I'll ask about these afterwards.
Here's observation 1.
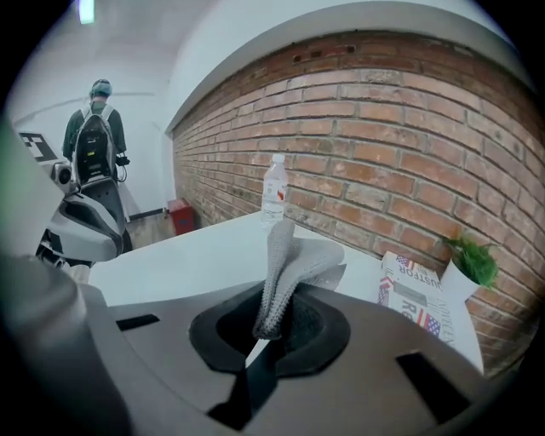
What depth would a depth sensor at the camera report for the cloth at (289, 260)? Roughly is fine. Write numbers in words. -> Ten centimetres
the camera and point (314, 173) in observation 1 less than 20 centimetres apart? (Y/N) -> N
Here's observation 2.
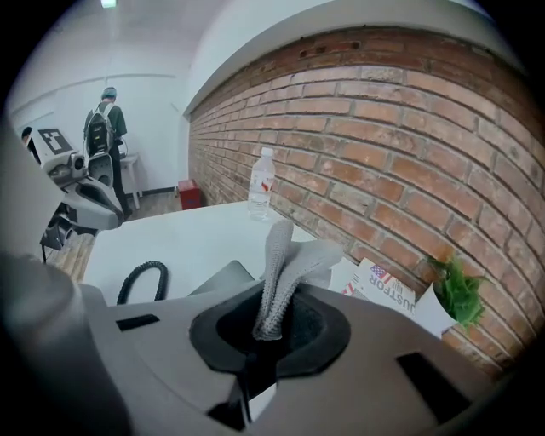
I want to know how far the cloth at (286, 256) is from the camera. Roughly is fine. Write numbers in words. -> Ten centimetres
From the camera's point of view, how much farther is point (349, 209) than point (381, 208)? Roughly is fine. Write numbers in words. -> Six centimetres
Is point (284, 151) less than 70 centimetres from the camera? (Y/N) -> Y
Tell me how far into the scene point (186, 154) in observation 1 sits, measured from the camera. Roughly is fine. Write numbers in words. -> One hundred nineteen centimetres
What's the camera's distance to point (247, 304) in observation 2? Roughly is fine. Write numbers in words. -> Seven centimetres
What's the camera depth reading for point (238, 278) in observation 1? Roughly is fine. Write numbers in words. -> Twenty-three centimetres
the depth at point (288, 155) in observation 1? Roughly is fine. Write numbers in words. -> Forty-three centimetres
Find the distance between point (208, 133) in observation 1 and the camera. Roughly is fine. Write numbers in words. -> Seventy-eight centimetres
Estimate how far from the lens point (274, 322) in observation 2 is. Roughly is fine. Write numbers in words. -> Seven centimetres
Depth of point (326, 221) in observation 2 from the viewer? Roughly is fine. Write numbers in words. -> Thirty-seven centimetres
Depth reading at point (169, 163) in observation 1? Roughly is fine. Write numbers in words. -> One hundred eighty-six centimetres
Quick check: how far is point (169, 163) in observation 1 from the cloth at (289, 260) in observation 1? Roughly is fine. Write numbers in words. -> Two hundred seventy-six centimetres
